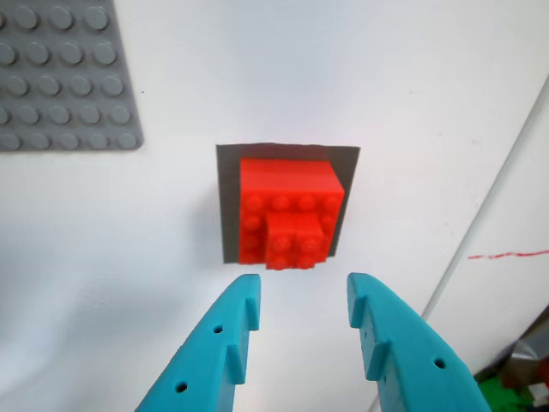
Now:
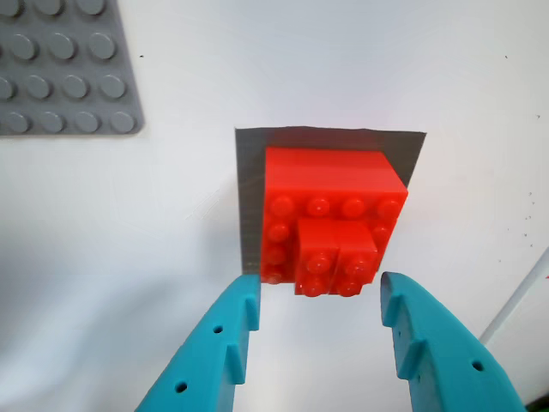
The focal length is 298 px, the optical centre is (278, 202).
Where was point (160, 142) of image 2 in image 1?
[155, 156]
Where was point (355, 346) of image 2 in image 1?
[320, 324]
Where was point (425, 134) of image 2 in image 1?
[359, 148]
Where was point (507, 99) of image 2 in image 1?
[418, 121]
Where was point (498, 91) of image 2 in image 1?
[411, 116]
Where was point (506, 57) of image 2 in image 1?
[414, 92]
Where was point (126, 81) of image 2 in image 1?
[130, 109]
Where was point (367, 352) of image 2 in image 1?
[331, 329]
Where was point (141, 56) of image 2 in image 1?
[143, 91]
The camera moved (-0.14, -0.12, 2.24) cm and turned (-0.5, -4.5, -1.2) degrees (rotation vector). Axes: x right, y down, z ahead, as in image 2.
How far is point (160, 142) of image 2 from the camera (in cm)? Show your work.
In image 1: (155, 156)
Lens distortion: small
With the camera's turn undone = (155, 156) rotated by (0.5, 4.5, 1.2) degrees = (182, 152)
Parallax in x = 182 - 160 = 22 px
Pixels from centre = 182 - 278 = -96 px
Depth = (focal length * move right - pixels from centre * move ahead) / parallax = (298 * (-0.14) - (-96) * 2.24) / 22 = (-41.72 - (-215.04)) / 22 = 173.32 / 22 = 7.9 cm
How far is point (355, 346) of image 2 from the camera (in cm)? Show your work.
In image 1: (320, 324)
Lens distortion: small
With the camera's turn undone = (320, 324) rotated by (0.5, 4.5, 1.2) degrees = (341, 324)
Parallax in y = 324 - 346 = -22 px
Pixels from centre = 324 - 202 = 122 px
Depth = (focal length * move down - pixels from centre * move ahead) / parallax = (298 * (-0.12) - 122 * 2.24) / (-22) = (-35.76 - 273.28) / (-22) = -309.04 / (-22) = 14.0 cm
